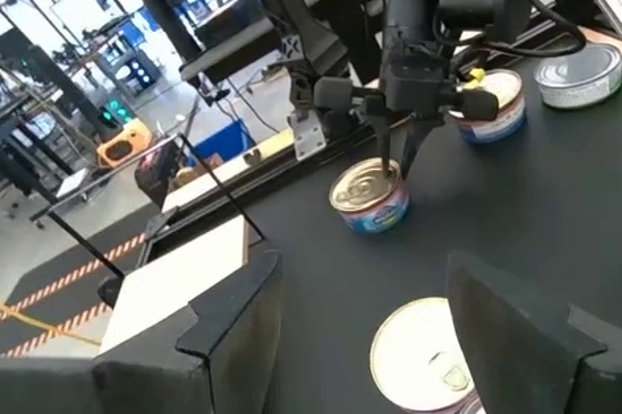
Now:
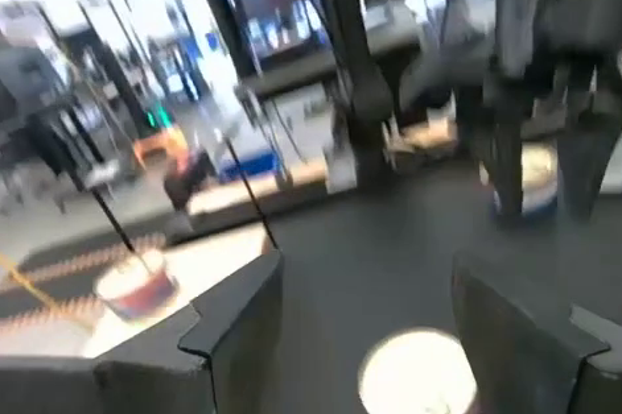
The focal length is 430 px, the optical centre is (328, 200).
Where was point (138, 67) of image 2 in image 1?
[79, 65]
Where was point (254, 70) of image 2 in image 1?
[197, 48]
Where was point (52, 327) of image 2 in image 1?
[60, 345]
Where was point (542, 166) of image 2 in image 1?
[513, 95]
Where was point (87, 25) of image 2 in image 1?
[14, 31]
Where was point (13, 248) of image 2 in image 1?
[0, 276]
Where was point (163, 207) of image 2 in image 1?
[143, 205]
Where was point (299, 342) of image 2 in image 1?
[301, 327]
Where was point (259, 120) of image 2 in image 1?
[215, 99]
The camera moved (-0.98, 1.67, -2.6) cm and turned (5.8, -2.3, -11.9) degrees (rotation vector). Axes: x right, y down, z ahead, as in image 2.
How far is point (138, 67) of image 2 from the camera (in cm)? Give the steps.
Match in image 1: (79, 65)
Lens distortion: small
Without the rotation = (79, 65) rotated by (-5.8, 2.3, 11.9) degrees = (135, 70)
Parallax in x = 135 − 138 = -3 px, too small to triangulate
Depth by eye ≈ 440.3 cm
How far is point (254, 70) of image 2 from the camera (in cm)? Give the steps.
Match in image 1: (197, 48)
Lens distortion: small
Without the rotation = (197, 48) rotated by (-5.8, 2.3, 11.9) degrees = (248, 76)
Parallax in x = 248 − 254 = -6 px, too small to triangulate
Depth by eye ≈ 105.4 cm
